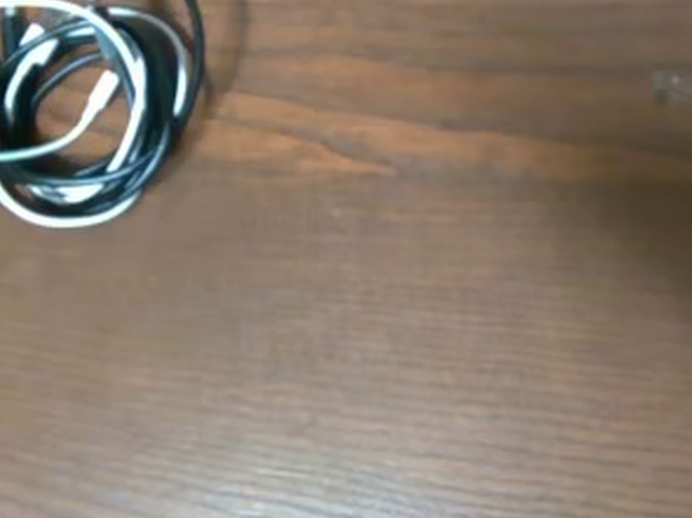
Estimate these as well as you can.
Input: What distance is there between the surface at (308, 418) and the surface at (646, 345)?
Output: 130 mm.
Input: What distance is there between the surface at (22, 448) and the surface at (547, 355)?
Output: 219 mm.
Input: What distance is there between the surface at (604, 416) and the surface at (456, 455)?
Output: 56 mm.
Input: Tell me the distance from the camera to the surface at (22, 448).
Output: 320 mm.
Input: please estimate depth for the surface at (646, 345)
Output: 281 mm.
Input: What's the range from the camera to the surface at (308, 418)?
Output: 300 mm.
